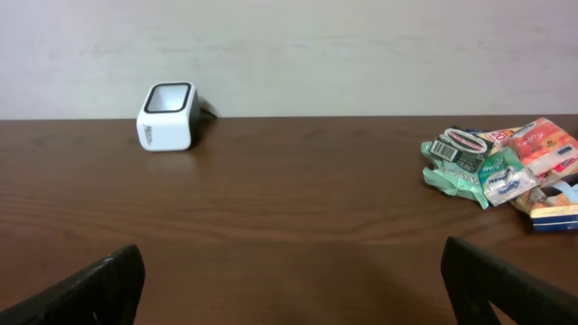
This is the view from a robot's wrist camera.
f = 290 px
If the end effector travels 500 mm straight along where it's pointed, does it stop short of the packet at <454, 181>? (Y/N) Answer: N
If you want to line up with the orange Kleenex tissue pack at <545, 145>, is it a left or a right move? Answer: right
how far forward along the tool axis is the orange Kleenex tissue pack at <545, 145> relative to the finger tips
[mm] Answer: ~260 mm
